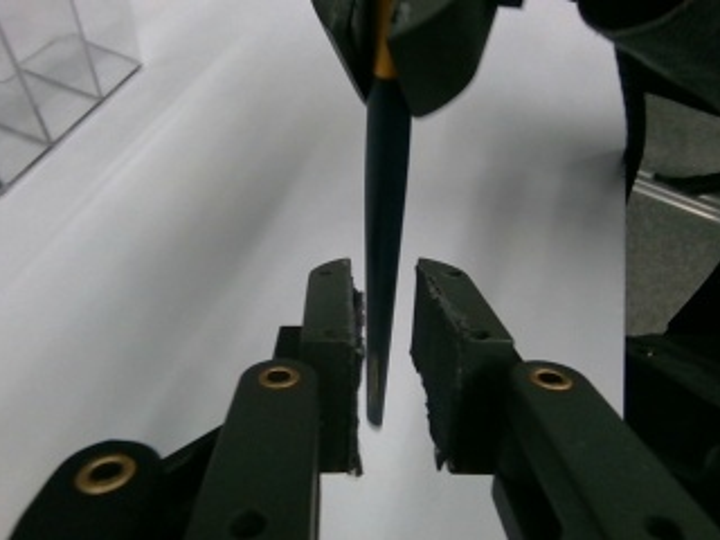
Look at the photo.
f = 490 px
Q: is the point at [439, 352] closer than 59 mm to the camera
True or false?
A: False.
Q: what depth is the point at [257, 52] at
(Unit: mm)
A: ~317 mm.
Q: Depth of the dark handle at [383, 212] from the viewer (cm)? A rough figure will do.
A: ~8 cm.
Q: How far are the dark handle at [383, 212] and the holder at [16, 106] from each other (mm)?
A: ~220 mm.
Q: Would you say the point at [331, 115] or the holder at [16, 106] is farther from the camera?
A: The point at [331, 115].
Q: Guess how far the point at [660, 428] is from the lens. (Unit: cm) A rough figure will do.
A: ~33 cm.
